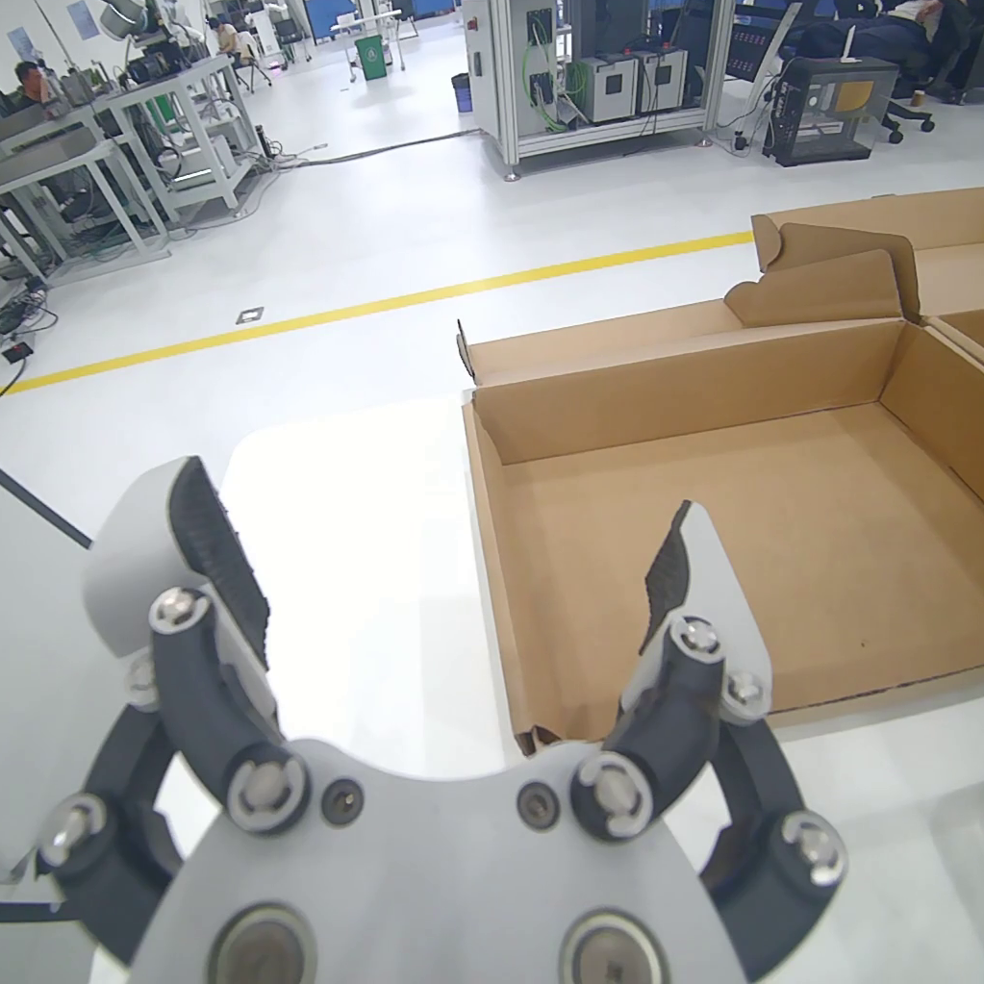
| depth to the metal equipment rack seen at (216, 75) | 3369 mm |
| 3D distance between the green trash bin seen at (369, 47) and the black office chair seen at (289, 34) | 1516 mm |
